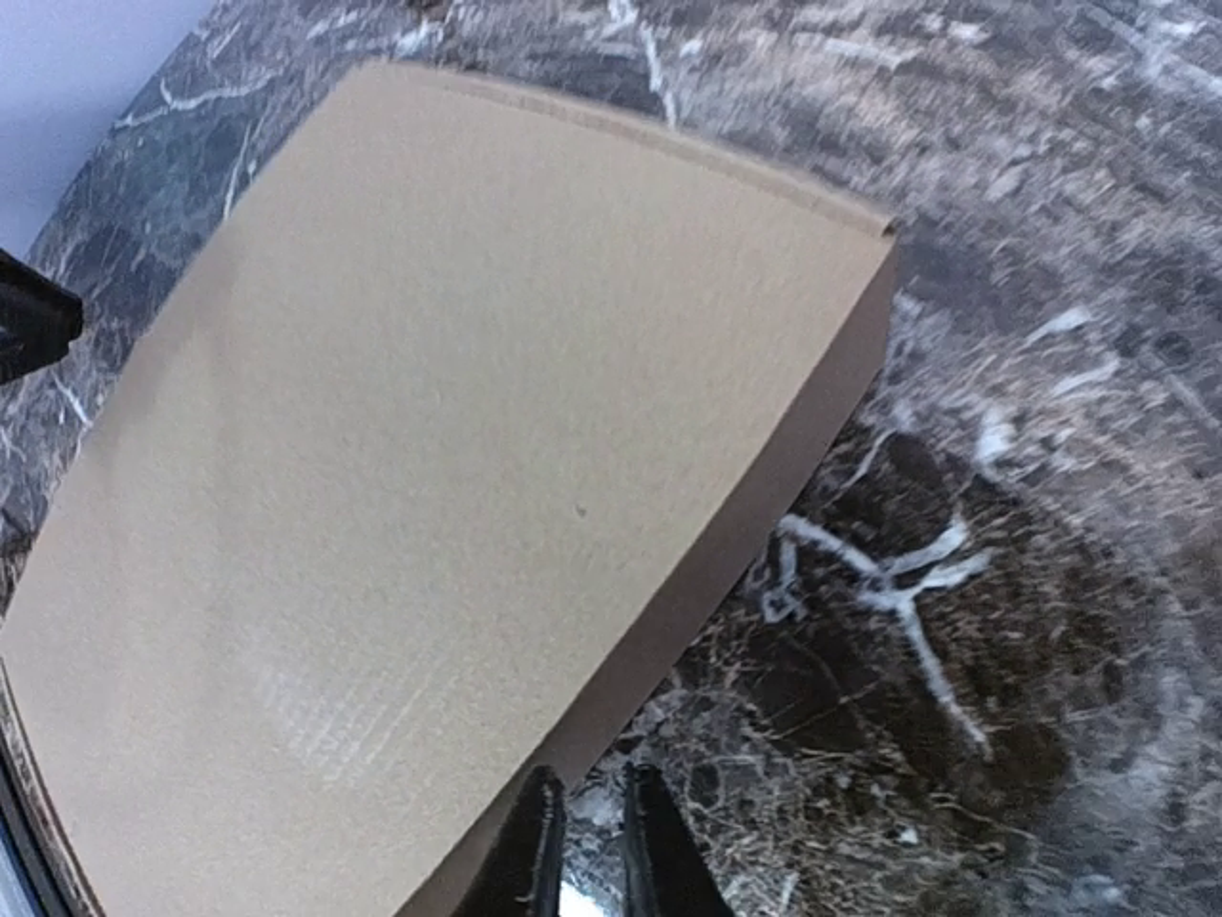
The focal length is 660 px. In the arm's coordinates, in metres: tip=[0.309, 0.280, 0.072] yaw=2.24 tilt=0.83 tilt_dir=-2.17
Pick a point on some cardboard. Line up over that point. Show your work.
Cardboard: pixel (468, 415)
Where the gripper would land: (674, 752)
Offset right in the picture ≈ -0.025 m
Offset up in the picture ≈ 0.065 m
Picture right, in the arm's axes = (cos(yaw), sin(yaw)) = (cos(2.24), sin(2.24)) = (-0.620, 0.784)
Picture up, in the arm's axes = (-sin(yaw), cos(yaw)) = (-0.784, -0.620)
Move = offset right × picture right + offset up × picture up = -0.025 × (-0.620, 0.784) + 0.065 × (-0.784, -0.620) = (-0.035, -0.060) m
New position = tip + move = (0.309, 0.280) + (-0.035, -0.060) = (0.274, 0.220) m
Distance to move = √((-0.035)² + (-0.060)²) = 0.069 m
Lined up already (within 0.02 m)? 0.069 ≥ 0.02, so no
